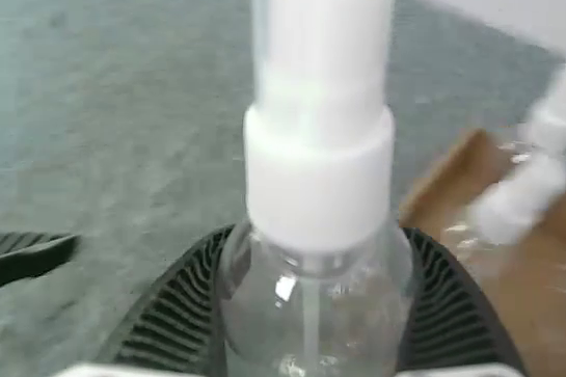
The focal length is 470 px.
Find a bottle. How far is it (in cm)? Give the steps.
Position in the image: (485, 235)
Opposite edges: (491, 186), (530, 229)
Size in pixels = √((530 - 491)² + (229 - 186)²) = 58 px
Actual size ≈ 2.4 cm
Distance from the camera = focal length × actual size / size in pixels = 470 × 2.4 / 58 = 19.4 cm
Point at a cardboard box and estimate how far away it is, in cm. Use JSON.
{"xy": [559, 328], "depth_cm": 29.0}
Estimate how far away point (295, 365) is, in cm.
9.3
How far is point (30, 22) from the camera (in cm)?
42.1
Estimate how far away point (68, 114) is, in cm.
36.2
